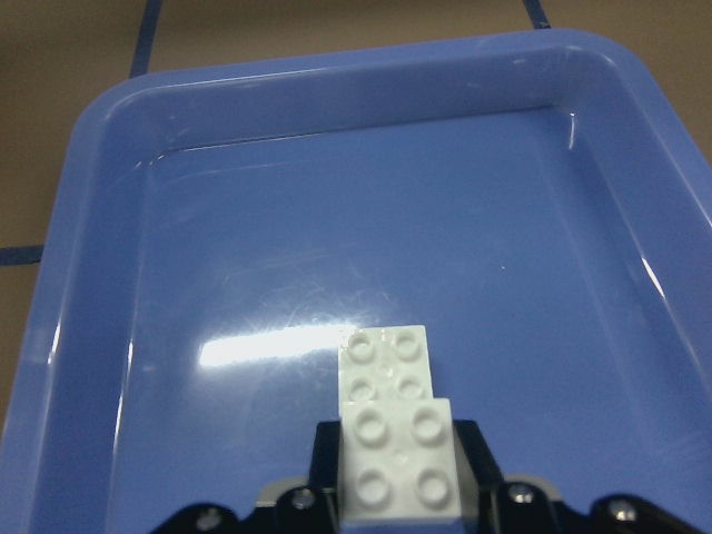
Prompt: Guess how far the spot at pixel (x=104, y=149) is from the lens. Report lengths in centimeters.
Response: Roughly 23.1 cm.

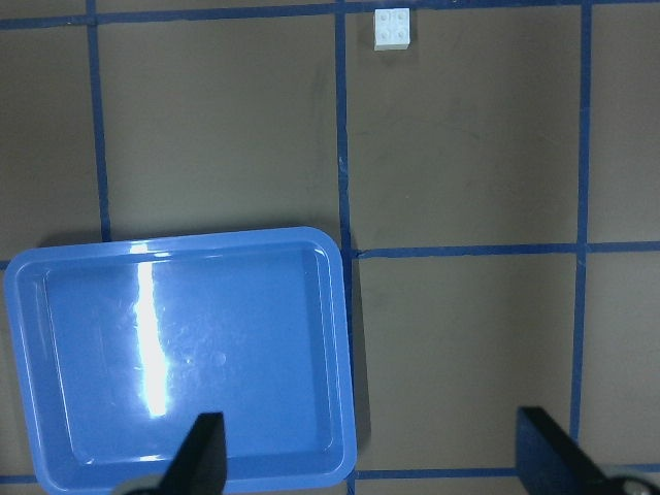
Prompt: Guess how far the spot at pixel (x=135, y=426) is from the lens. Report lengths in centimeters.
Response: Roughly 51.4 cm.

